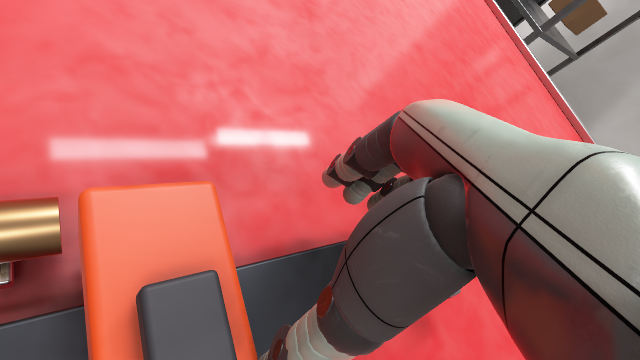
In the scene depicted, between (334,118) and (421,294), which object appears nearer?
(421,294)

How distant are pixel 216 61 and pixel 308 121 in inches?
4.36

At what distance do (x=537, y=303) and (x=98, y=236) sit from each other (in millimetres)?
149

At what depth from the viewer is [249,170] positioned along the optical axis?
27.7 cm

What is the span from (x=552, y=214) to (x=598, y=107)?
331.1 cm

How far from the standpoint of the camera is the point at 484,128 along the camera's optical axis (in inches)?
3.72

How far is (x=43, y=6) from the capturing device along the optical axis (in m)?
0.243

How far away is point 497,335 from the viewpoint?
1.175 feet

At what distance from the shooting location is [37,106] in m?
0.208

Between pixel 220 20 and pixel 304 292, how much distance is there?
300mm

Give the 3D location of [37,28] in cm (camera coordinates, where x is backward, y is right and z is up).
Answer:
(-23.2, -20.8, 11.1)

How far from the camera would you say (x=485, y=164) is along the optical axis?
0.270 ft

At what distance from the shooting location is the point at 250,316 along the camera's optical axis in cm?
19.8

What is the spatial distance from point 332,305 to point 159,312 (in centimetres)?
6.3

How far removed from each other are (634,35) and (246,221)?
10.947 feet

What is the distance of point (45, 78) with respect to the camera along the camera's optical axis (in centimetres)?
21.9

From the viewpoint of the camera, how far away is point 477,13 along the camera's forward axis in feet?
3.694

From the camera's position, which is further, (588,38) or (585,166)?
(588,38)

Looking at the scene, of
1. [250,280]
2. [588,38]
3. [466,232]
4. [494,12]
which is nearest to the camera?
[466,232]

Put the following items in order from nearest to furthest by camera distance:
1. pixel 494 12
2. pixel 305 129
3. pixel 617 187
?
pixel 617 187 → pixel 305 129 → pixel 494 12

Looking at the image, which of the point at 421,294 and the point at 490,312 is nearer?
the point at 421,294

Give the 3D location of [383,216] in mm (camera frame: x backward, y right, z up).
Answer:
(-97, 19, -11)

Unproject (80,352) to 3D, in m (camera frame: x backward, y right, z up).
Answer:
(-0.148, -0.112, -0.081)
